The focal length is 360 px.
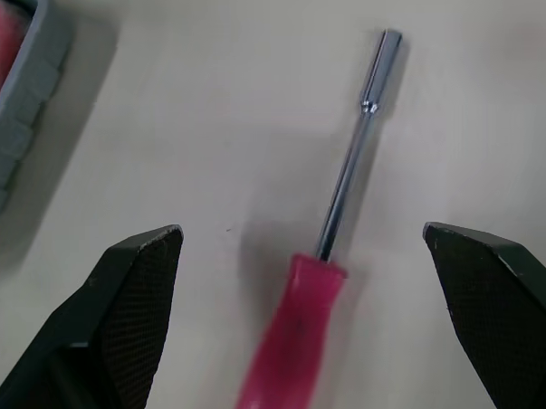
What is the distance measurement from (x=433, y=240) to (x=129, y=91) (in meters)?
0.117

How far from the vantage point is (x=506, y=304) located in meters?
0.066

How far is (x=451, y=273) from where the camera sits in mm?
87

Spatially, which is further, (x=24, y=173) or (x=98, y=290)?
(x=24, y=173)

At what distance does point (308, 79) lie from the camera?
12.8cm

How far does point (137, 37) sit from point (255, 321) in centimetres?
11.6

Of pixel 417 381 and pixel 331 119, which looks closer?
pixel 417 381

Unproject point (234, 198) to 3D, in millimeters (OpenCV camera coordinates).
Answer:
(-13, -2, 122)

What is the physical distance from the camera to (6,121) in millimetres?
123

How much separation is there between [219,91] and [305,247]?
65mm

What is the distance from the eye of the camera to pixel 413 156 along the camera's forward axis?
0.390 ft

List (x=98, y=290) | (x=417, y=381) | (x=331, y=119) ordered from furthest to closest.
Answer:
(x=331, y=119), (x=417, y=381), (x=98, y=290)

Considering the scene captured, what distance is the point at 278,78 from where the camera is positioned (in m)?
0.130

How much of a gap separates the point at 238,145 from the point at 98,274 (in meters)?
0.073

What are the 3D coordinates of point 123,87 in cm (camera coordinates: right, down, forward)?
(-5.7, -4.4, 13.4)

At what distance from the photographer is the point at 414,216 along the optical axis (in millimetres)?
114

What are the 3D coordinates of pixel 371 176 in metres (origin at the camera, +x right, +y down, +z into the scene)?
(0.033, -0.009, 0.118)

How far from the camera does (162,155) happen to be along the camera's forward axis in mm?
127

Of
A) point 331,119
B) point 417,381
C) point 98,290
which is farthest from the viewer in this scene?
point 331,119

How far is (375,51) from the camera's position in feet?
0.419

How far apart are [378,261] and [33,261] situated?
0.117m

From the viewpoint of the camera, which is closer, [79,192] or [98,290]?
[98,290]

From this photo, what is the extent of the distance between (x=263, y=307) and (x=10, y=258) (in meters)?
0.090
